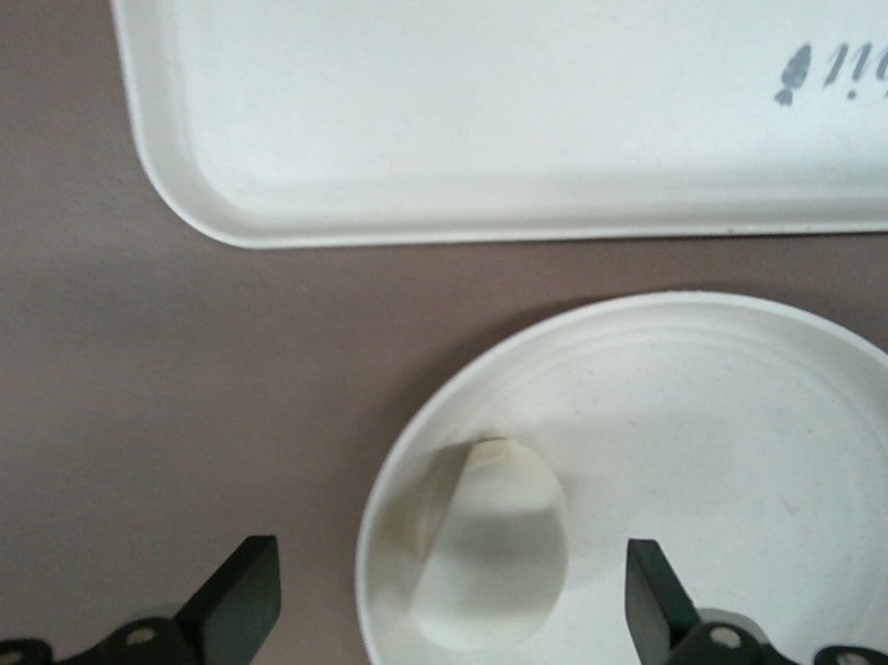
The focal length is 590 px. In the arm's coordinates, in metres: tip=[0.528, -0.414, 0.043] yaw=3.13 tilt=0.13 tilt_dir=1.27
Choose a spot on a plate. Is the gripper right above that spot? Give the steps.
Plate: at (730, 428)
Where the gripper would land: (460, 523)
Error right in the picture ≈ 0.091 m
Error up in the picture ≈ 0.026 m
Picture right, in the arm's axes = (cos(yaw), sin(yaw)) = (cos(3.13), sin(3.13)) = (-1.000, 0.012)
Picture up, in the arm's axes = (-sin(yaw), cos(yaw)) = (-0.012, -1.000)
Move = error right × picture right + error up × picture up = 0.091 × (-1.000, 0.012) + 0.026 × (-0.012, -1.000) = (-0.091, -0.025) m
Goal = tip + move = (0.528, -0.414) + (-0.091, -0.025) = (0.437, -0.439) m
Distance to move = √((-0.091)² + (-0.025)²) = 0.094 m
Lined up (within 0.02 m)? 0.094 ≥ 0.02, so no
